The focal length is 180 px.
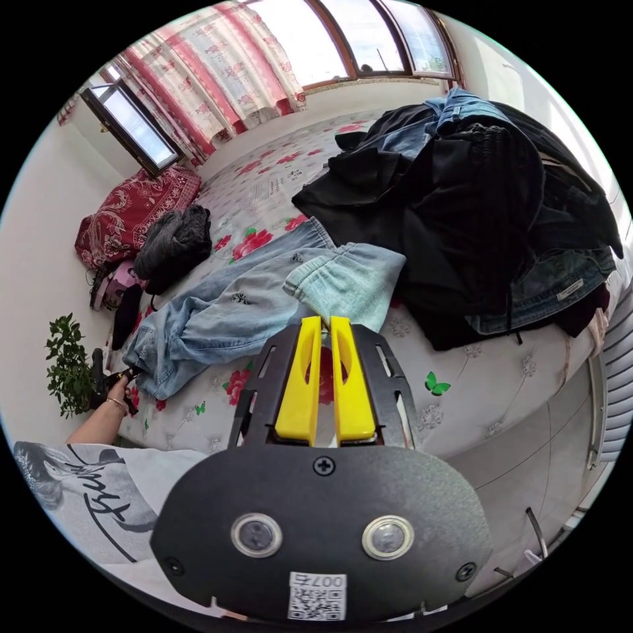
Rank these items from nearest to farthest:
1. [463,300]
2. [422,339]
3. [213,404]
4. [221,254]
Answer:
[463,300]
[422,339]
[213,404]
[221,254]

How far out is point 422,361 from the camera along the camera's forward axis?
0.26m

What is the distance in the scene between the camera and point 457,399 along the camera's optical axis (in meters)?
0.22

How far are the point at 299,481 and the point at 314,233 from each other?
1.636 ft

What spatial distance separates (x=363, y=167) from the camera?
0.41 meters

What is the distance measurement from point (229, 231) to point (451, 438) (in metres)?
0.91

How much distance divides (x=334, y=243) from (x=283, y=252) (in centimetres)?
14.2

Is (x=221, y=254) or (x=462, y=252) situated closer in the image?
(x=462, y=252)

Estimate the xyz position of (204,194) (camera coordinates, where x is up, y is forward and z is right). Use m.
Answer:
(1.095, 1.156, -0.974)

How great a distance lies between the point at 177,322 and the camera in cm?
41.1

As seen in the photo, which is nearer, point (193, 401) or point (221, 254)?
point (193, 401)

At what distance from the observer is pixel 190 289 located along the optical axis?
0.46m

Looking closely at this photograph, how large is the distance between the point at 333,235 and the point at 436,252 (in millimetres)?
267

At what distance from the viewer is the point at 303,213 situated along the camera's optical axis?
51.5cm

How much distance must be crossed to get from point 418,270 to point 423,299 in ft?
0.15

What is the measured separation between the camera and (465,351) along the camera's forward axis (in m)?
0.24

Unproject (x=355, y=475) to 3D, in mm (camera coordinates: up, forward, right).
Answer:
(-43, 42, 10)

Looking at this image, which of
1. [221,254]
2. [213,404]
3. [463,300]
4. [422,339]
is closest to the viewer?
[463,300]

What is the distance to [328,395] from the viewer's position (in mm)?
288

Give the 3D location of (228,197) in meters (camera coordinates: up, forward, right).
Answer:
(0.750, 0.866, -0.537)

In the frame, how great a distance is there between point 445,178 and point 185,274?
87.8cm

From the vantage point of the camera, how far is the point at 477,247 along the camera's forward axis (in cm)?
19.7

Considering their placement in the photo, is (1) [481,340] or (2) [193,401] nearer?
(1) [481,340]
